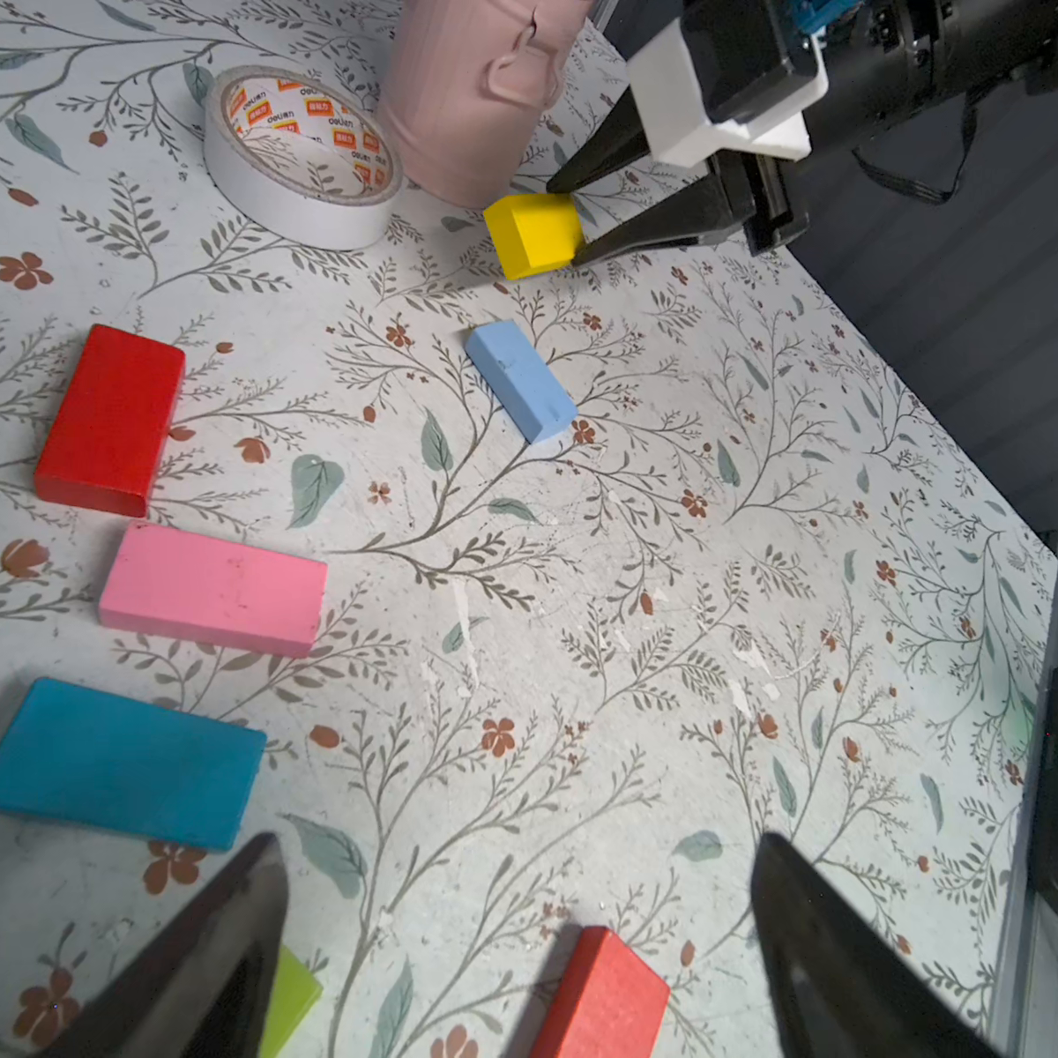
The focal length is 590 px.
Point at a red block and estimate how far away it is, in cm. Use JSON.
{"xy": [97, 465], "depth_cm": 18.4}
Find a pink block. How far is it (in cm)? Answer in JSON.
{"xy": [203, 589], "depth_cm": 18.3}
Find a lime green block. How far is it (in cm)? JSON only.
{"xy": [297, 989], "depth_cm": 14.9}
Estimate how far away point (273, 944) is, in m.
0.091
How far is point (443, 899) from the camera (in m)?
0.187
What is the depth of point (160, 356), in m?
0.210
